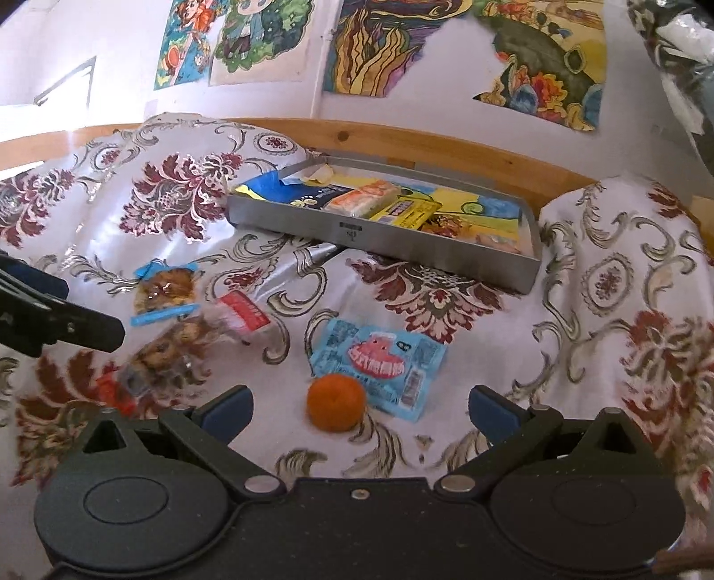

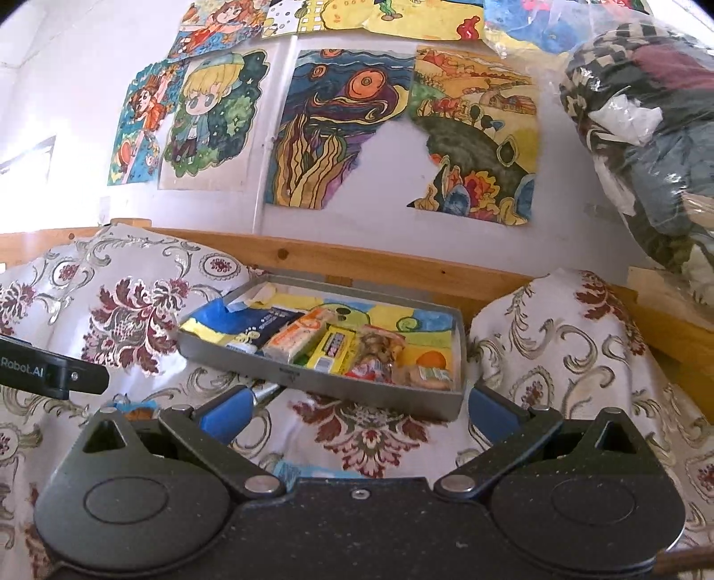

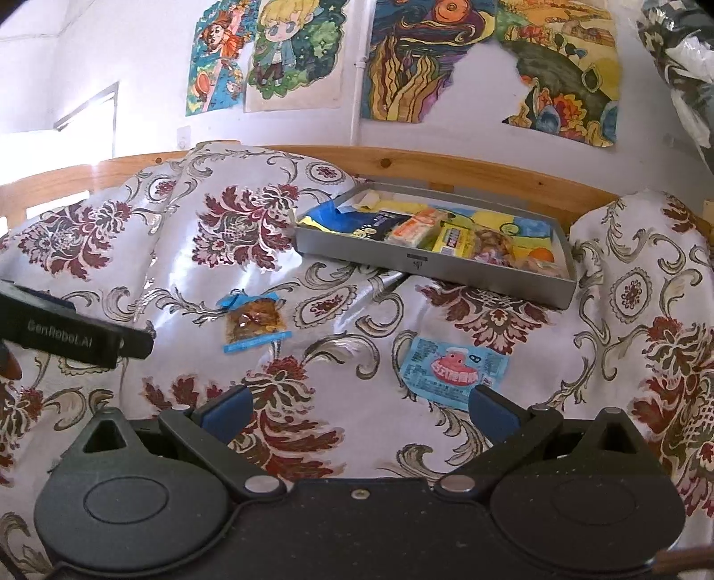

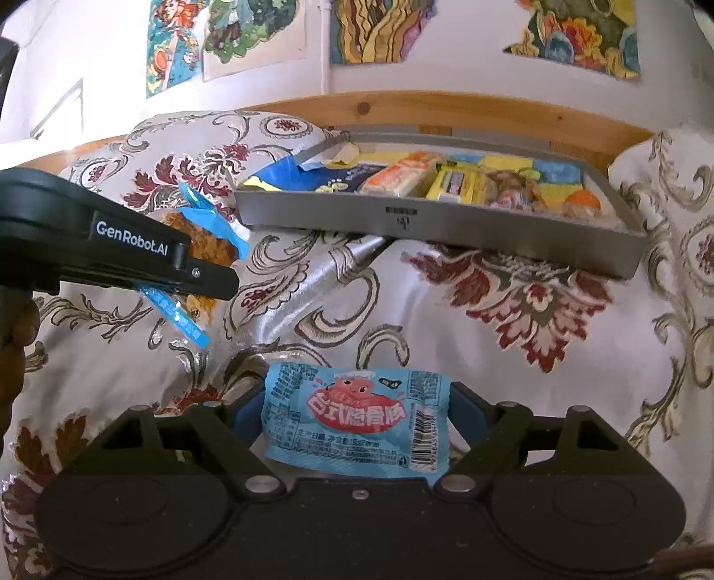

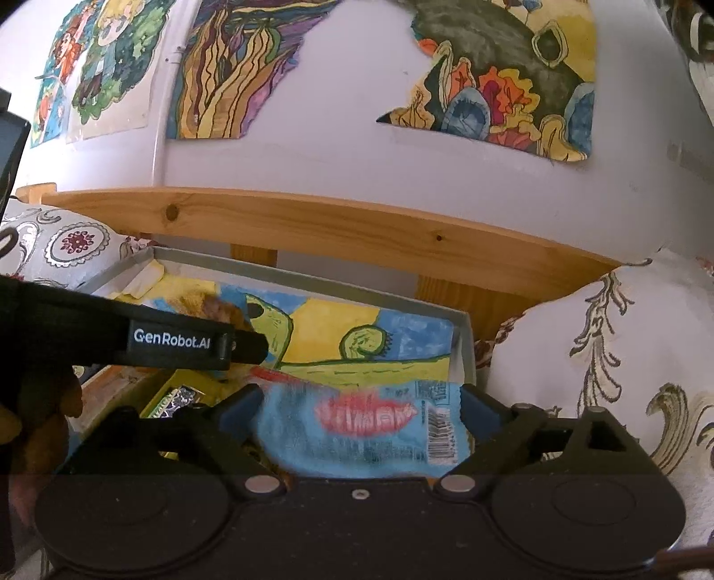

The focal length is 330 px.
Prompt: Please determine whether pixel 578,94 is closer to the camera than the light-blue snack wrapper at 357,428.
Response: Nope.

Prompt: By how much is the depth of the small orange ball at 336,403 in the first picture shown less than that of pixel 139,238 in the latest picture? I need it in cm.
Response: 13.7 centimetres.

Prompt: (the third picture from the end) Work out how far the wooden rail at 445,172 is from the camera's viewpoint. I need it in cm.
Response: 54.5 centimetres.

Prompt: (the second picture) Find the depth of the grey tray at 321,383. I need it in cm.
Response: 33.9 centimetres.

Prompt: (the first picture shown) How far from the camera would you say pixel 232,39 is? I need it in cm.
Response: 54.4 centimetres.

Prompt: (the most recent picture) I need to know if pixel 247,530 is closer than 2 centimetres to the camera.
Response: Nope.

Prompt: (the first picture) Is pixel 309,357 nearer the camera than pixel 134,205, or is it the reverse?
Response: Pixel 309,357.

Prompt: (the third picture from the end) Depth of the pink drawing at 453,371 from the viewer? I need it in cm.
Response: 28.0 centimetres.

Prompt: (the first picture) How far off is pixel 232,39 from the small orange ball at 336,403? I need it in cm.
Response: 81.9 centimetres.

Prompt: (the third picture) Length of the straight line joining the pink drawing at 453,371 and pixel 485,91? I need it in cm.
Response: 54.7 centimetres.

